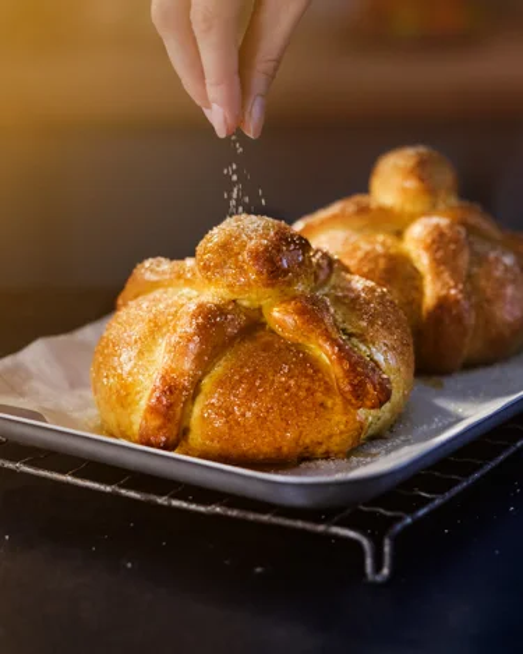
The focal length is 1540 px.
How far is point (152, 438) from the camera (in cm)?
57.3
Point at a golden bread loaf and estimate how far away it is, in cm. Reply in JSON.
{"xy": [251, 352], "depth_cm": 58.7}
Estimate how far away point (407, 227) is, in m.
0.740
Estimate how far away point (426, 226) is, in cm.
72.2
